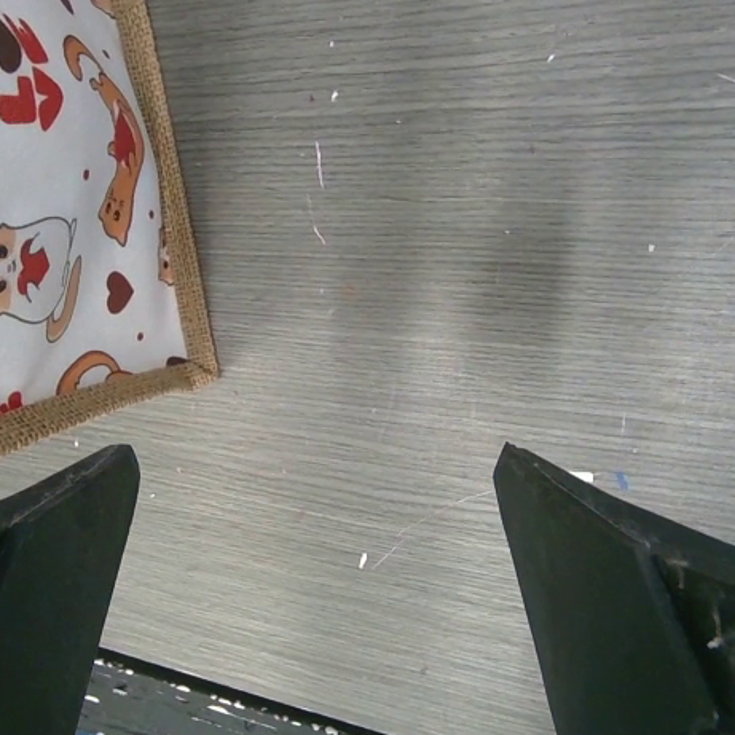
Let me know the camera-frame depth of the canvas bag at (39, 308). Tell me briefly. 19.1 centimetres or so.
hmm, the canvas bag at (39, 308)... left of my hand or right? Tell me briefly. Left, judging by the image.
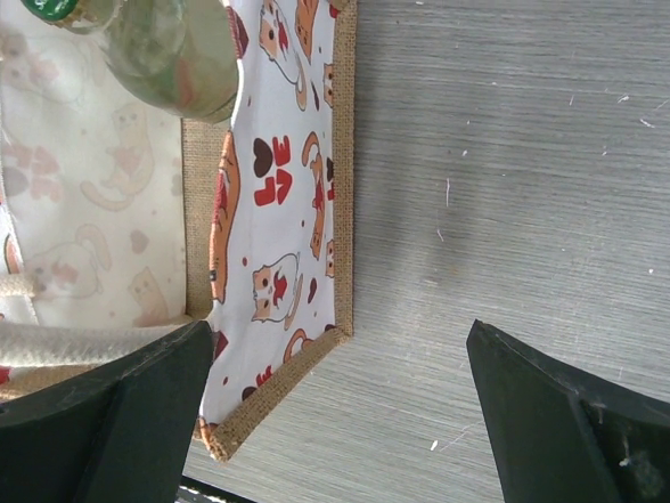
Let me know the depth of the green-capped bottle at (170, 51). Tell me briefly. 18.2 centimetres or so.
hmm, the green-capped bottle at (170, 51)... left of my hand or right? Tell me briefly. Left, judging by the image.
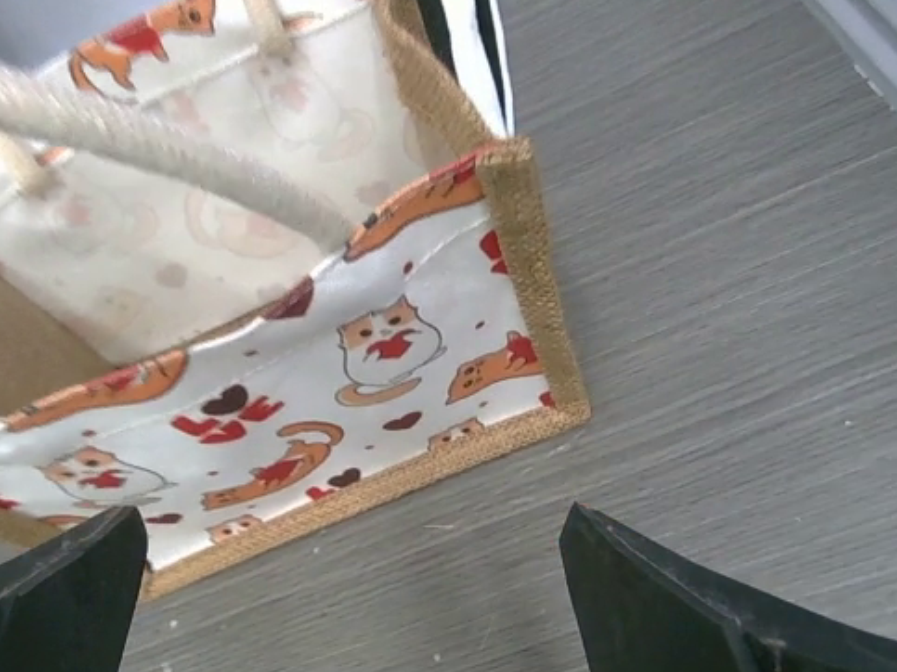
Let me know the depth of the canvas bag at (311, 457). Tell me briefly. 27.7 centimetres or so.
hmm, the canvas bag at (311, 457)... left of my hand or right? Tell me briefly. Left, judging by the image.
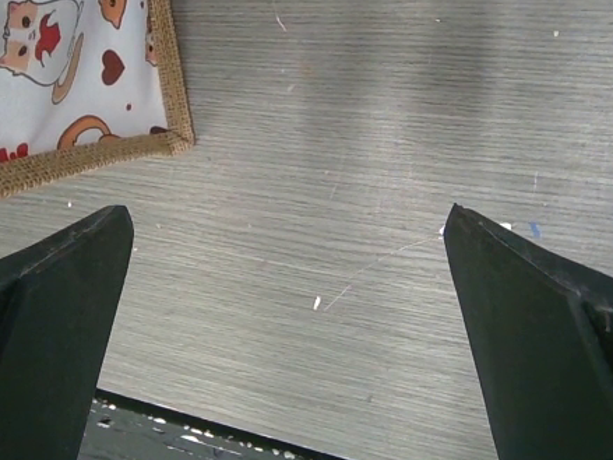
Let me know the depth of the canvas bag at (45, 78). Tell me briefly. 19.7 centimetres or so.
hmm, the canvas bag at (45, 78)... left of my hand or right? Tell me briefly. Left, judging by the image.
